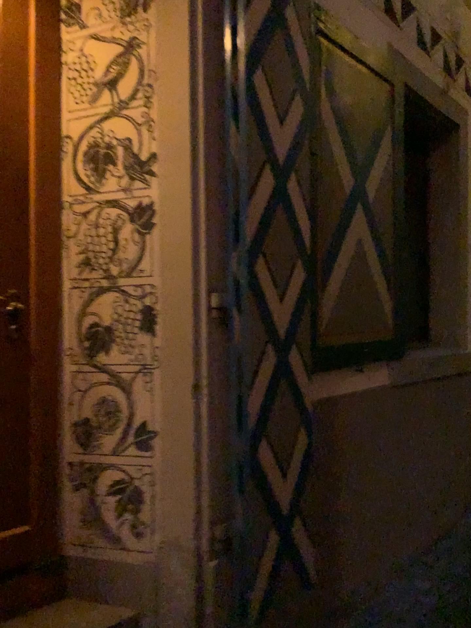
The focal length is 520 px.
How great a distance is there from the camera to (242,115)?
166 cm

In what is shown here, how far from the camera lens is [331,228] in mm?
2215

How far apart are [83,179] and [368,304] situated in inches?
54.3

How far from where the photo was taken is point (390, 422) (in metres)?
2.64

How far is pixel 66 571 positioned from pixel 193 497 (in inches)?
24.0

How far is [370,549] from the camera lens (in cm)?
246

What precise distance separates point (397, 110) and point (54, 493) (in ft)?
8.16

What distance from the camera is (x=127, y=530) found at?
1816 mm

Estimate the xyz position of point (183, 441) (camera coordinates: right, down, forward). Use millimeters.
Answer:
(-166, 441, 1705)

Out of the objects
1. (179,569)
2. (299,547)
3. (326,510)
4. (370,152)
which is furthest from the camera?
(370,152)

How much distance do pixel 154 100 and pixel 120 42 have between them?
0.92ft

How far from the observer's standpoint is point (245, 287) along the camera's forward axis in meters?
1.66

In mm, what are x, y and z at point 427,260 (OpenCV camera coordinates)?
(1349, -330, 3645)

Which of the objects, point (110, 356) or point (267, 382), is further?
point (110, 356)

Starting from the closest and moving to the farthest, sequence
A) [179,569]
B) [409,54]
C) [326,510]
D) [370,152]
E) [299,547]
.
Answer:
[179,569]
[299,547]
[326,510]
[370,152]
[409,54]

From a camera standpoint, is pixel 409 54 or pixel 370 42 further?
pixel 409 54

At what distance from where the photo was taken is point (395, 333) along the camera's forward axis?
107 inches

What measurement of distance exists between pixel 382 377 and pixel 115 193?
1555 mm

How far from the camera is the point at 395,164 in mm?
2730

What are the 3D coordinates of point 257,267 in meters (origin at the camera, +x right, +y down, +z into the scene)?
(0.08, -0.13, 1.69)

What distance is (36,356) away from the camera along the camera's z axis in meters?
1.85

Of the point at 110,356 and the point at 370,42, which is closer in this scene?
the point at 110,356

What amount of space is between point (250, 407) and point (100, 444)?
1.92 ft
